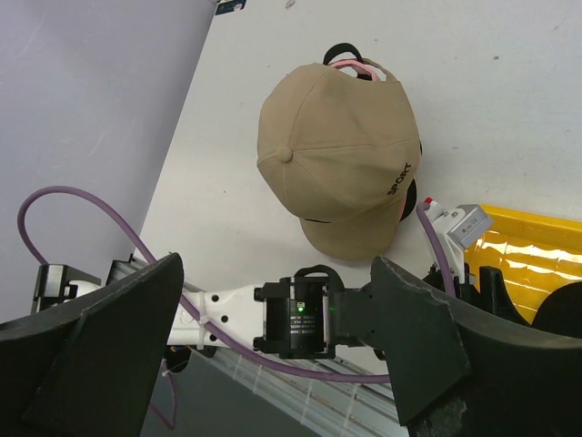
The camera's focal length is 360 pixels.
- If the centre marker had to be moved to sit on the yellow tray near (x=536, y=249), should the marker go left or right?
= right
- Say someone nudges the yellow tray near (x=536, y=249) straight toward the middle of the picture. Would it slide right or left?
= left
